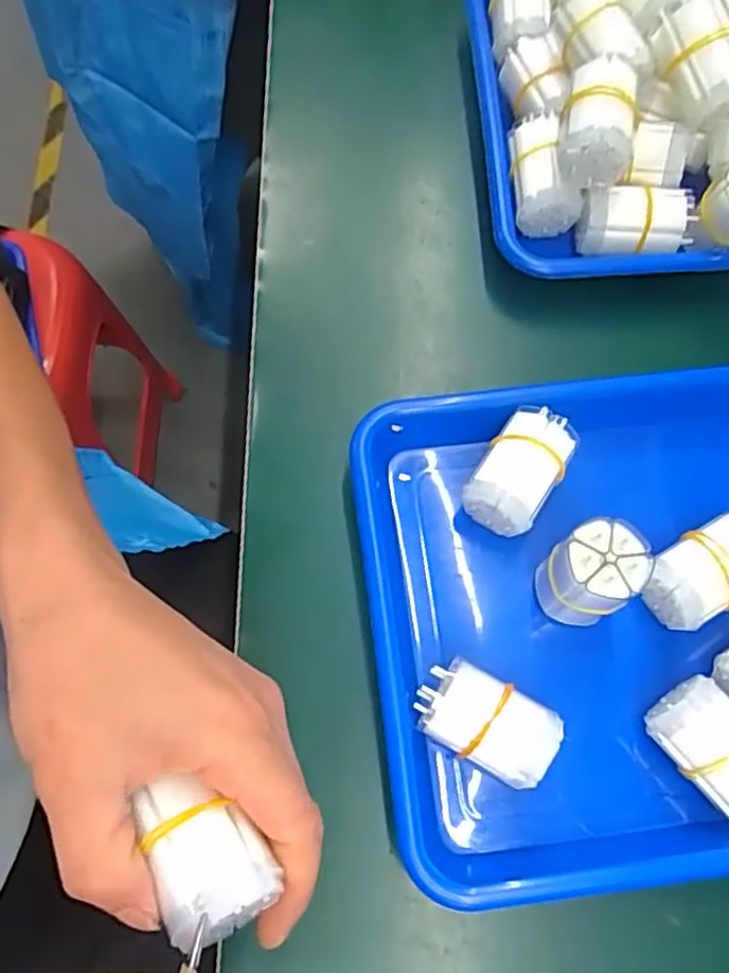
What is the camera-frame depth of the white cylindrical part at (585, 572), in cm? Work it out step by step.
Edge pixels: (542, 612), (640, 536)
Physical span parallel to the image plane ≈ 6.1 cm
Apparent span = √((640 - 542)² + (612 - 536)²) = 124 px
Focal length ≈ 710 px
Distance = focal length · physical span / apparent span = 710 · 6.1 / 124 = 34.9 cm
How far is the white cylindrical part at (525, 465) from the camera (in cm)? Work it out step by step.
Edge pixels: (556, 414), (484, 528)
Physical span parallel to the image plane ≈ 7.1 cm
Apparent span = √((556 - 484)² + (528 - 414)²) = 135 px
Distance = focal length · physical span / apparent span = 710 · 7.1 / 135 = 37.3 cm
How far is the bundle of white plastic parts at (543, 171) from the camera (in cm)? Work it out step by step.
Edge pixels: (540, 115), (553, 238)
Physical span parallel to the image plane ≈ 7.4 cm
Apparent span = √((553 - 540)² + (238 - 115)²) = 124 px
Distance = focal length · physical span / apparent span = 710 · 7.4 / 124 = 42.4 cm
